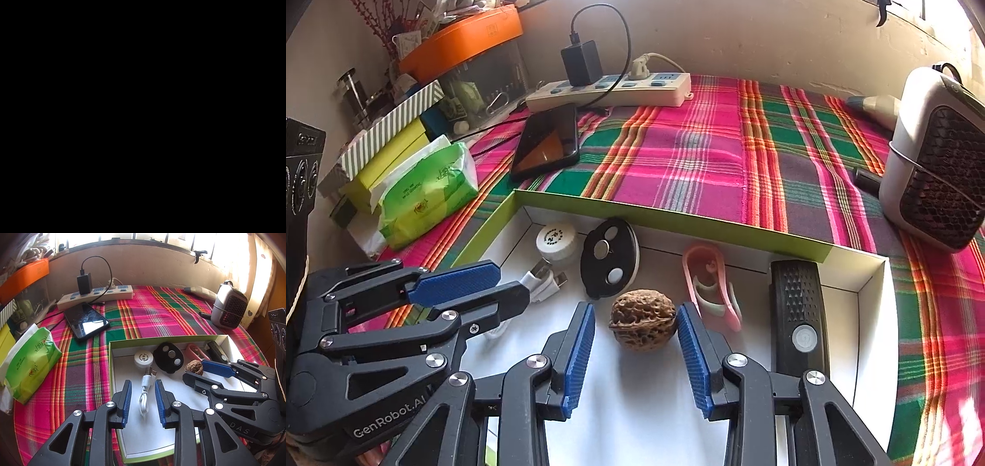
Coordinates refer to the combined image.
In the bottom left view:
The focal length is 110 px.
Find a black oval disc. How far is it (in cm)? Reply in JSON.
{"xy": [169, 357], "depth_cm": 15.7}
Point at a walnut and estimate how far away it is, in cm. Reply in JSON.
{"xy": [194, 367], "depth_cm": 14.5}
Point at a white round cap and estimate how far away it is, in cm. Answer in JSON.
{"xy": [143, 359], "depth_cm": 15.2}
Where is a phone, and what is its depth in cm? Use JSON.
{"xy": [86, 322], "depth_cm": 21.1}
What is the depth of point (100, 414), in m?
0.065
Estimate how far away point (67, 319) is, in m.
0.215
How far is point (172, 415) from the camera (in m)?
0.071
